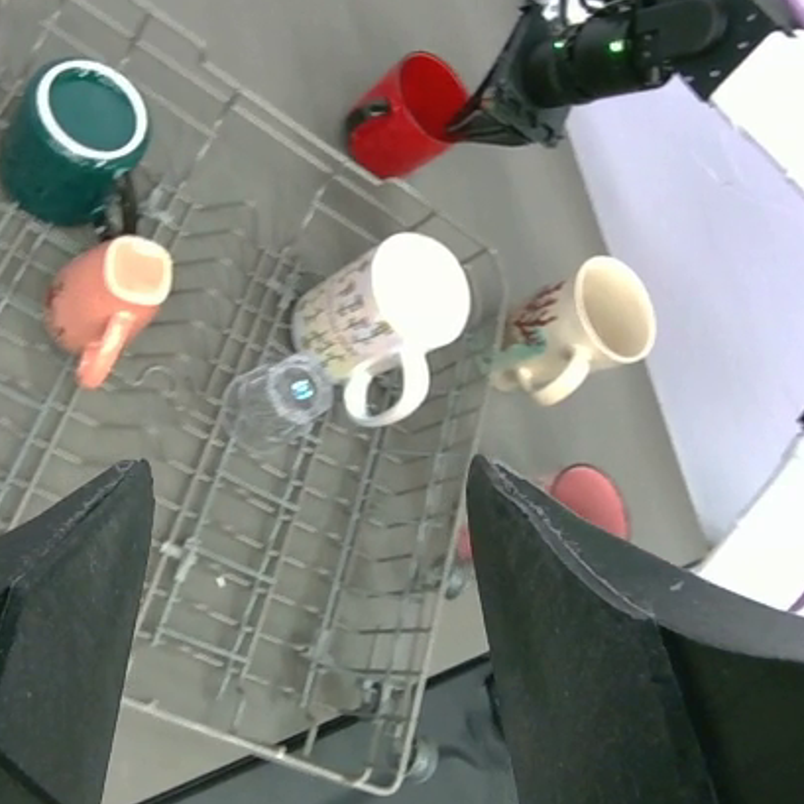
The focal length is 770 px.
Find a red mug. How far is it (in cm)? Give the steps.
Pixel: (396, 124)
Edge pixels: (375, 86), (441, 152)
Size in the image = √((441 - 375)² + (152 - 86)²) = 93 px
True size ≈ 8.1 cm
Depth = focal length · true size / size in the image = 770 · 8.1 / 93 = 67.1 cm
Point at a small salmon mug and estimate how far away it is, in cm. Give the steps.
Pixel: (107, 295)
Edge pixels: (63, 271), (140, 331)
Size in the image = √((140 - 63)² + (331 - 271)²) = 98 px
True size ≈ 6.4 cm
Depth = focal length · true size / size in the image = 770 · 6.4 / 98 = 50.3 cm
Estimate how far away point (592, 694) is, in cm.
8.3
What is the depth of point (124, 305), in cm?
47.0
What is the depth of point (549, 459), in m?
0.744
